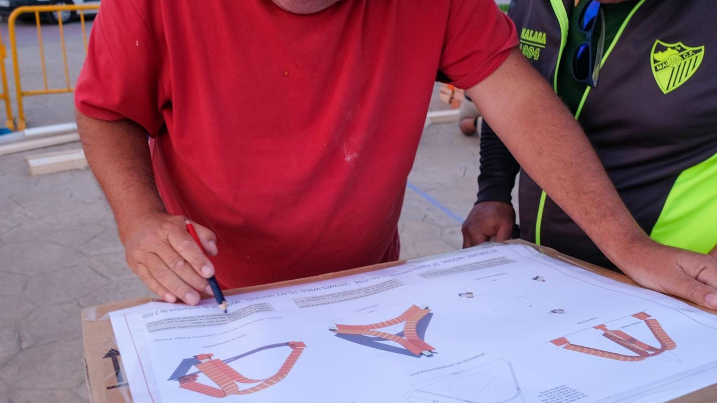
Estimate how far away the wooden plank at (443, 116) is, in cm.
650.4
